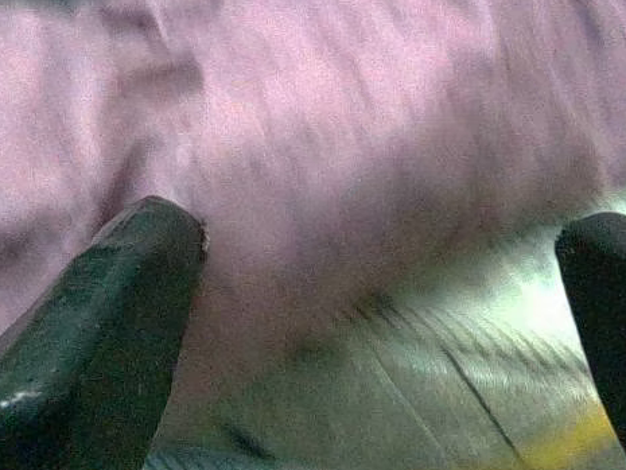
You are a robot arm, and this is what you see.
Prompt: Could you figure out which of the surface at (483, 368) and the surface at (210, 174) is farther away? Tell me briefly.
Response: The surface at (483, 368), I'd say.

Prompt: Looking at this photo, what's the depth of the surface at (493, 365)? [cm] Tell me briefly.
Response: The depth is 17.6 cm.

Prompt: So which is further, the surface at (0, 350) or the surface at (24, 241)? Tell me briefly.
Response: I think the surface at (24, 241).

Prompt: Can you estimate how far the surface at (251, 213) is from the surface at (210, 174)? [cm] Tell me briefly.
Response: Roughly 1.0 cm in a straight line.

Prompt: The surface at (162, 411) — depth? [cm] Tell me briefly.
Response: That's 8.8 cm.

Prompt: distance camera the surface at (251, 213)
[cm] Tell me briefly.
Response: Its depth is about 10.3 cm.

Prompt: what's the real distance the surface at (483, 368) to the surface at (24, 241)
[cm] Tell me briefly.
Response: Roughly 13.5 cm.

